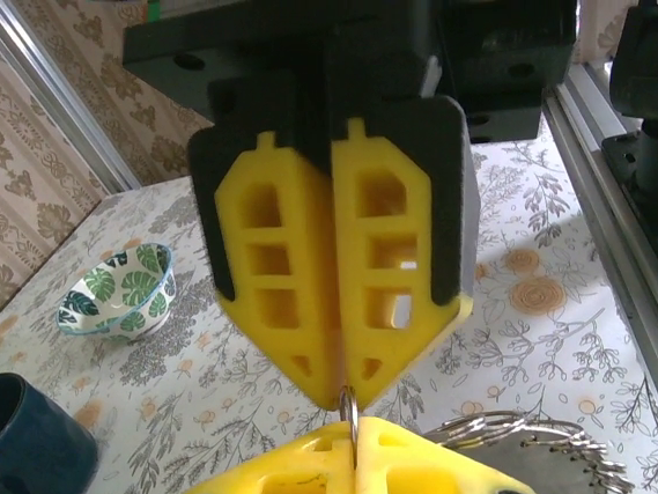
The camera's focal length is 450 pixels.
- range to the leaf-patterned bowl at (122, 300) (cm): 48.3
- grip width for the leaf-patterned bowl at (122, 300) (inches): 4.6
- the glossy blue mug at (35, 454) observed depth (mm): 300
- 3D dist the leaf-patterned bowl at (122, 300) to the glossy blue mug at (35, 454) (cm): 20.9
